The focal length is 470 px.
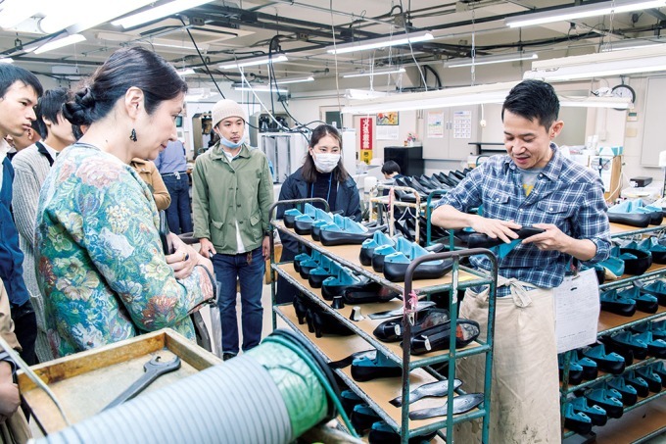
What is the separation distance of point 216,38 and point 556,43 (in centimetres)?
602

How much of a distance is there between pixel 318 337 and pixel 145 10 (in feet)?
8.95

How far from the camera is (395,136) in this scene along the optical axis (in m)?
11.8

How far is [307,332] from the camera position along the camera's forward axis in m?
2.74

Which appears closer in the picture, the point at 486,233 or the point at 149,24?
the point at 486,233

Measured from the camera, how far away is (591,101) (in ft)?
15.3

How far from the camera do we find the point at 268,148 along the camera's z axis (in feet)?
19.1

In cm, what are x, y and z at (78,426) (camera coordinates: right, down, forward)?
(-28, 23, 52)

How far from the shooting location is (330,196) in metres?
3.50

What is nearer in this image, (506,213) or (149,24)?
(506,213)

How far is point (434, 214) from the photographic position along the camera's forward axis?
2.24m

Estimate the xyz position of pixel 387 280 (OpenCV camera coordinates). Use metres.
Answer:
(0.21, 0.23, 1.83)

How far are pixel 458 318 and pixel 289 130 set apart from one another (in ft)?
14.3

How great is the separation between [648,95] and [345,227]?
24.1ft

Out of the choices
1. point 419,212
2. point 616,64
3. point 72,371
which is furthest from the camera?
point 419,212

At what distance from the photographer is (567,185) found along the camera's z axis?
6.08 feet

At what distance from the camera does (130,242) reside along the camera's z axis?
3.39ft

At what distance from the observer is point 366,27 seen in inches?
341

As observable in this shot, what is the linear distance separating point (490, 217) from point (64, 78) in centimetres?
1373

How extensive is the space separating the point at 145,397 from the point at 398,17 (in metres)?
7.38

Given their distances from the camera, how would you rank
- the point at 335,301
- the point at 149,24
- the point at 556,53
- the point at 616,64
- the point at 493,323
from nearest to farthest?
the point at 493,323, the point at 335,301, the point at 616,64, the point at 149,24, the point at 556,53

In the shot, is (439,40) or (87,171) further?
(439,40)

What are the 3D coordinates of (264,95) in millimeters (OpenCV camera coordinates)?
(-2181, -4047, 15180)
